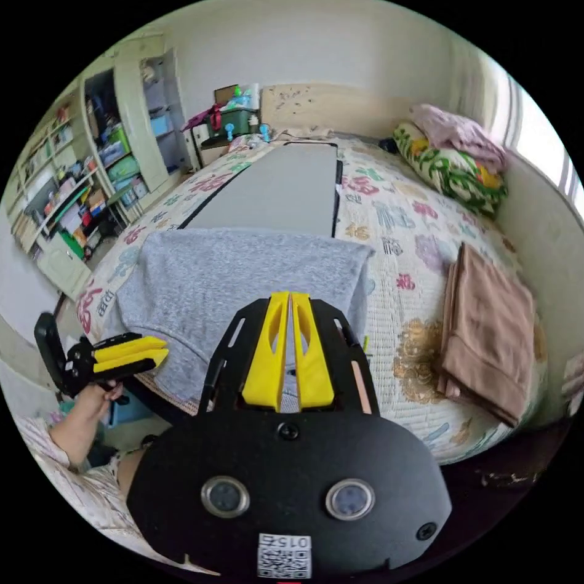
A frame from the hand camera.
(1) Of point (412, 418) and point (231, 184), is the latter farther from the camera?
Solution: yes
(2) How far from the camera would you say point (366, 237) is?
Solution: 58.6 cm
(3) Guess how far point (375, 345) is from the lens.
Solution: 38.0 cm
(4) distance camera point (266, 283)
Solution: 42.1 cm
(5) I'm wondering how far point (147, 308) is from point (266, 283).
Solution: 36.5 cm
